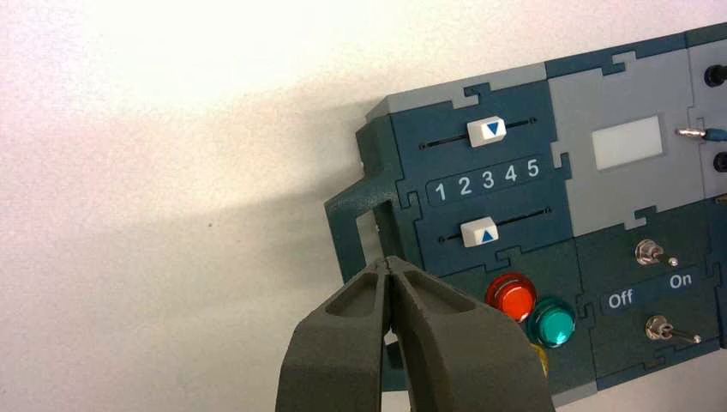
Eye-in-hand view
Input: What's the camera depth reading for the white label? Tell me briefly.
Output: 23.7 centimetres or so.
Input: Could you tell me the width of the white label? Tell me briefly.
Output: 2.6 centimetres wide.
